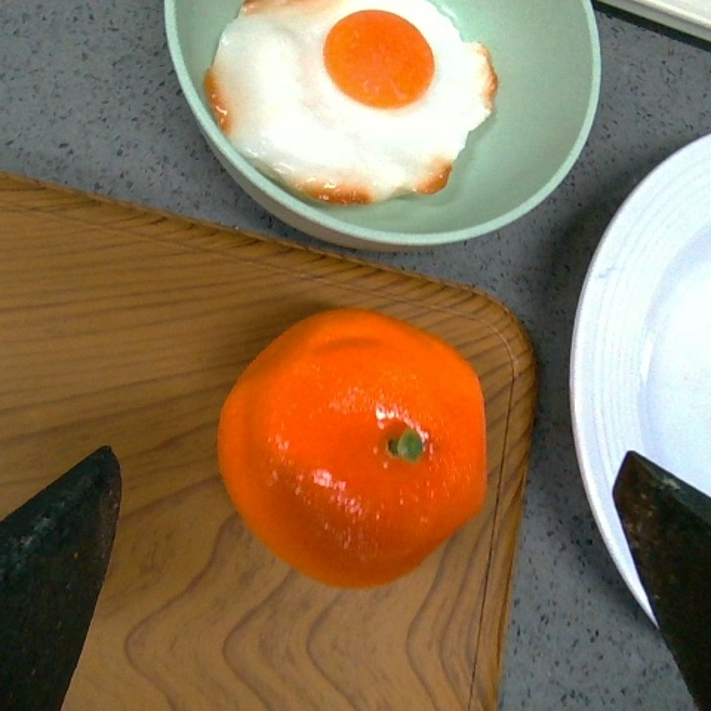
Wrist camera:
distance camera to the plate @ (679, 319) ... 23.7 centimetres.
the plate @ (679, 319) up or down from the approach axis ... Down.
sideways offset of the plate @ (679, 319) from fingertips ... Right 14.1 centimetres.
